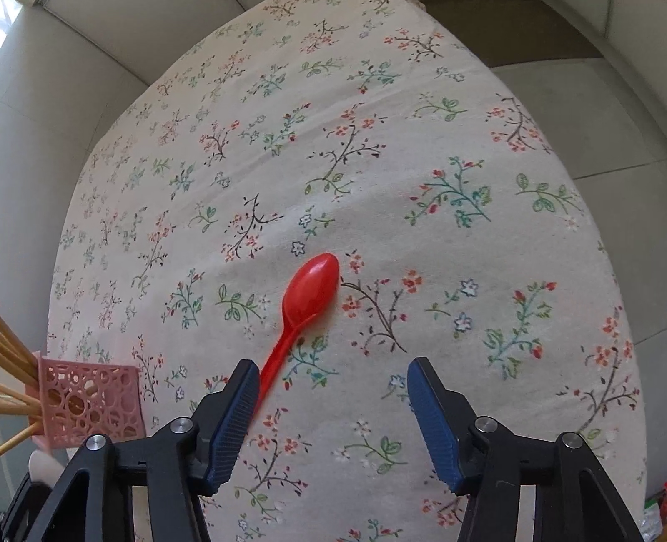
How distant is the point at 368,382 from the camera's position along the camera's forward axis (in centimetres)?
15.7

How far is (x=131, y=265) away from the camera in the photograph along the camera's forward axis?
0.268 meters

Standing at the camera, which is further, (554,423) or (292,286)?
(292,286)

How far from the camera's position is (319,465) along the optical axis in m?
0.156

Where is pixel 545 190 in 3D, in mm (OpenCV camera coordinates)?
(116, -50, 138)

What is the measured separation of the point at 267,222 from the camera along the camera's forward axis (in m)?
0.206

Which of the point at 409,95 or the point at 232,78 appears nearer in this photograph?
the point at 409,95

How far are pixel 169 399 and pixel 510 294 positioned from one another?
0.799ft

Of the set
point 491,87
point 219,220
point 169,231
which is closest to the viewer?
point 491,87

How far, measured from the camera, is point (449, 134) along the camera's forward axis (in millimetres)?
168

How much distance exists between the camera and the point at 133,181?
0.999 feet

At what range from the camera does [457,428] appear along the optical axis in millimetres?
63

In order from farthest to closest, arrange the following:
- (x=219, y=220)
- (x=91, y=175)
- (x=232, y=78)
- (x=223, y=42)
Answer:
1. (x=91, y=175)
2. (x=223, y=42)
3. (x=232, y=78)
4. (x=219, y=220)

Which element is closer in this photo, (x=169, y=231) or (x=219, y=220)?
(x=219, y=220)

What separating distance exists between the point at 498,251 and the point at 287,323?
0.122 metres

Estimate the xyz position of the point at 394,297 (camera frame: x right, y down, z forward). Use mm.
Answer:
(31, 9, 161)

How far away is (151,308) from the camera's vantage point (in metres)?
0.233

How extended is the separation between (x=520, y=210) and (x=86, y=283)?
1.480 ft

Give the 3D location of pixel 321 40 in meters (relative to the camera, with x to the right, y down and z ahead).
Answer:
(-0.013, -0.234, 0.236)

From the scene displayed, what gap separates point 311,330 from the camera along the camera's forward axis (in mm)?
175

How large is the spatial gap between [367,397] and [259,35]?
39.0cm

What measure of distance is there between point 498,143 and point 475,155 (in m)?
0.019

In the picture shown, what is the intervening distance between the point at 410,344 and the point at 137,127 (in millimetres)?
452
